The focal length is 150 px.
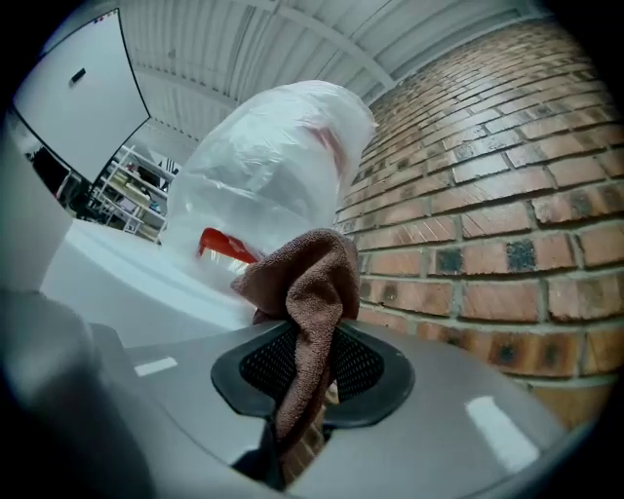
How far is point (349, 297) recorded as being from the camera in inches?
4.10

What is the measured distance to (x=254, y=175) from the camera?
118 mm

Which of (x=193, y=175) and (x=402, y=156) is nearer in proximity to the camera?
(x=193, y=175)

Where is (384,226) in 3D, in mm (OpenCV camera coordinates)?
(167, -44, 328)

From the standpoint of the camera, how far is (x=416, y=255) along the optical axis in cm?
23.4

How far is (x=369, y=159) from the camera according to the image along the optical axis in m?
0.536

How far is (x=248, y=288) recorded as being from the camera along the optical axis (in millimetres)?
96

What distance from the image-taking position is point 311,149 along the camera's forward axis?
148mm

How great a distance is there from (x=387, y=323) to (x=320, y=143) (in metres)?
0.290

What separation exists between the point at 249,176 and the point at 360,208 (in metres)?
0.387

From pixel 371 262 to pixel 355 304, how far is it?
23.0cm

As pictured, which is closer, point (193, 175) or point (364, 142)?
point (193, 175)

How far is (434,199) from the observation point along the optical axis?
24.3cm

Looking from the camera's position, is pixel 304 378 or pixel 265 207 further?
pixel 265 207

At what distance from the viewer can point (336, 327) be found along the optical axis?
89 mm

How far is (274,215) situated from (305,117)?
14.2 cm

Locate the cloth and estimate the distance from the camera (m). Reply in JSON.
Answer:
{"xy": [310, 284], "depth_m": 0.094}

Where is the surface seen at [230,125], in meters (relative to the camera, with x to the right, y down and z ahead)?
(-0.104, -0.150, 0.138)
